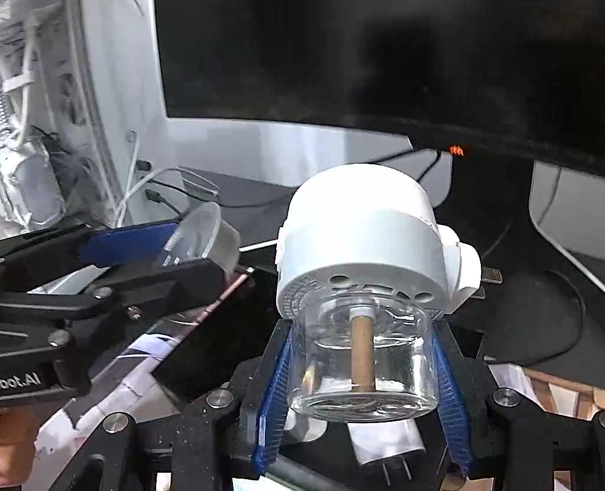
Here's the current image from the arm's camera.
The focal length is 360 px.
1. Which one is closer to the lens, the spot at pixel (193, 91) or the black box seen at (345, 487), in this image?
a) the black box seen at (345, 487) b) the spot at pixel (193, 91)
a
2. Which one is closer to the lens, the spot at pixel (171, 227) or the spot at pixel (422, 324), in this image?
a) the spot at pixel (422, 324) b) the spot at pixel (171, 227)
a
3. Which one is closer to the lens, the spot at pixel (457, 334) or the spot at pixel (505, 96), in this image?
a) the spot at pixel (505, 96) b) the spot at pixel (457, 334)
a
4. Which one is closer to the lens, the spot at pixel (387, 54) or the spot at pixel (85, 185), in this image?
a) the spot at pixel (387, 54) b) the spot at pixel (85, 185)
a
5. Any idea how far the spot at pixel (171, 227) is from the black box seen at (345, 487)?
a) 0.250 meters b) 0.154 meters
b
